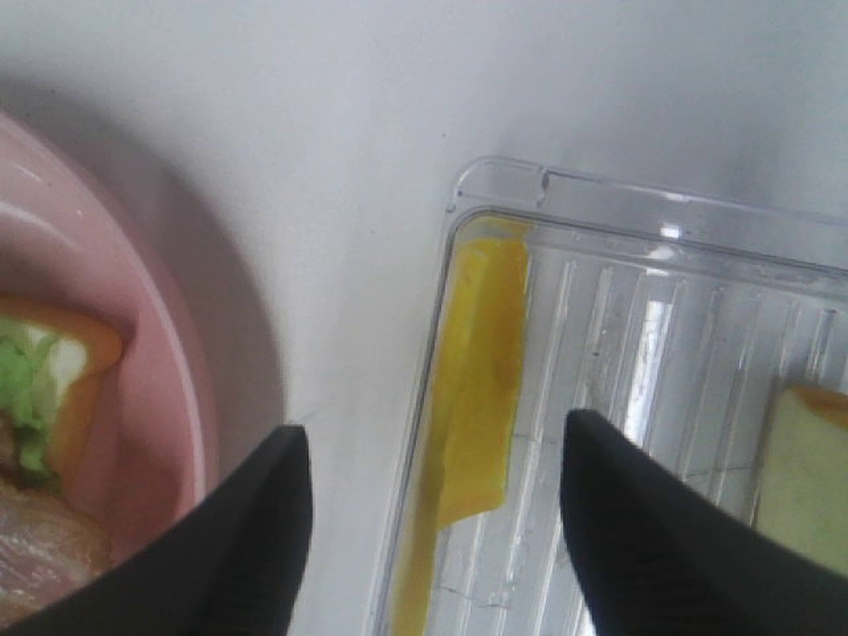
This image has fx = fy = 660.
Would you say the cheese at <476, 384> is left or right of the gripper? Right.
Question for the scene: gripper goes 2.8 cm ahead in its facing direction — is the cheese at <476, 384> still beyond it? yep
